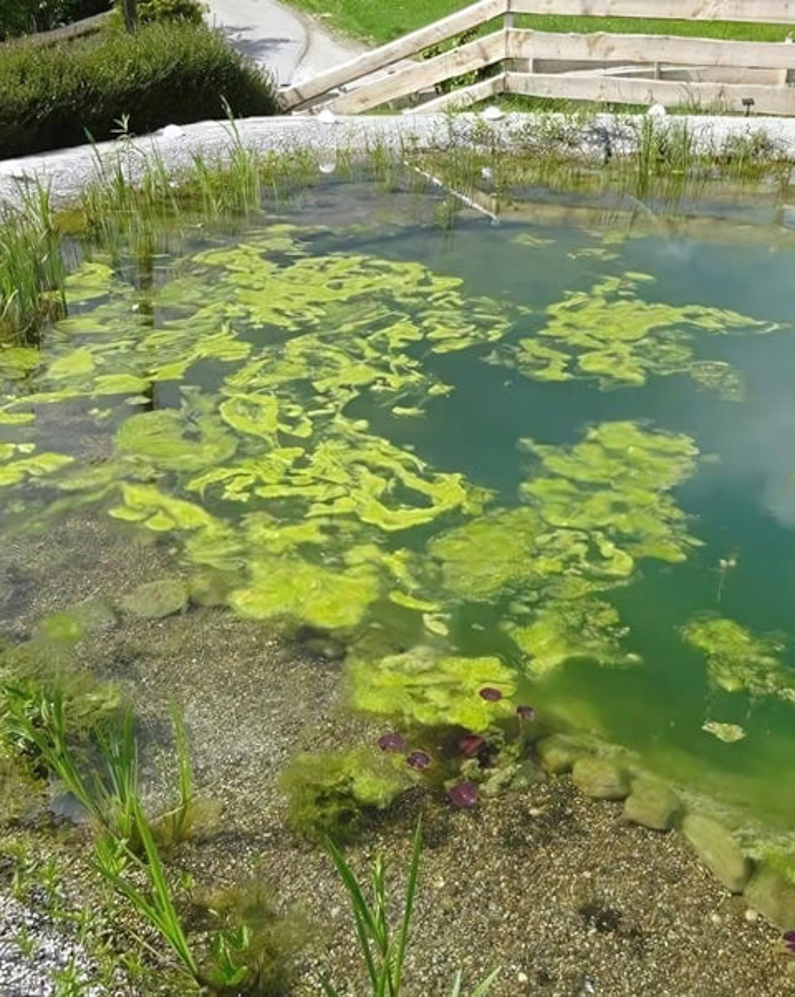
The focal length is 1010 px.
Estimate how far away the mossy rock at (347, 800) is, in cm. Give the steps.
Edge pixels: (279, 790), (416, 784)
Actual span ≈ 34.5 cm
Apparent span = sqrt((416 - 279)^2 + (790 - 784)^2) = 137 px
Depth = focal length * actual span / apparent span = 1010 * 34.5 / 137 = 254.3 cm
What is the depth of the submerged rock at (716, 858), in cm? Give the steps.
Edge pixels: (687, 813), (745, 885)
Actual span ≈ 21.9 cm
Apparent span = sqrt((745 - 687)^2 + (885 - 813)^2) = 92 px
Depth = focal length * actual span / apparent span = 1010 * 21.9 / 92 = 240.4 cm
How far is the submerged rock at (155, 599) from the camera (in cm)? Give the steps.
Edge pixels: (122, 609), (189, 591)
Actual span ≈ 22.3 cm
Apparent span = sqrt((189 - 122)^2 + (609 - 591)^2) = 69 px
Depth = focal length * actual span / apparent span = 1010 * 22.3 / 69 = 326.4 cm
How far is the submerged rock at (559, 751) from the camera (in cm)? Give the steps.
Edge pixels: (537, 753), (583, 753)
Actual span ≈ 12.2 cm
Apparent span = 583 - 537 = 46 px
Depth = focal length * actual span / apparent span = 1010 * 12.2 / 46 = 267.9 cm
